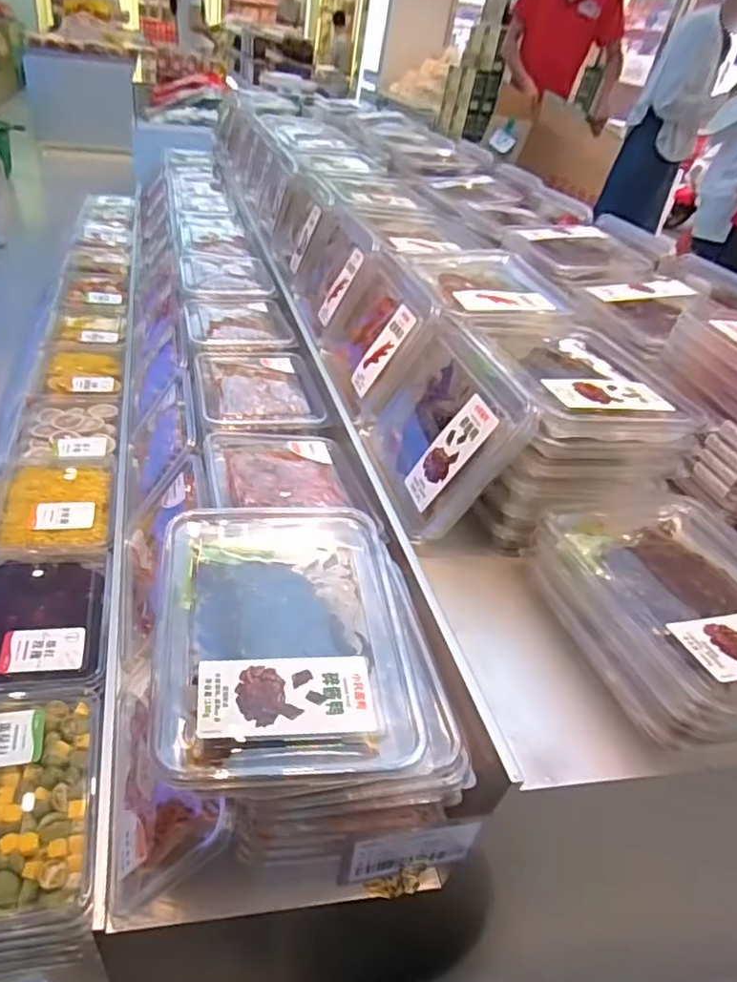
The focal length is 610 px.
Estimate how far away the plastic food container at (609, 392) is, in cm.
55.4
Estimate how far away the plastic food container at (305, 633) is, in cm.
40.6
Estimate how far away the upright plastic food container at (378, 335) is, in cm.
74.0
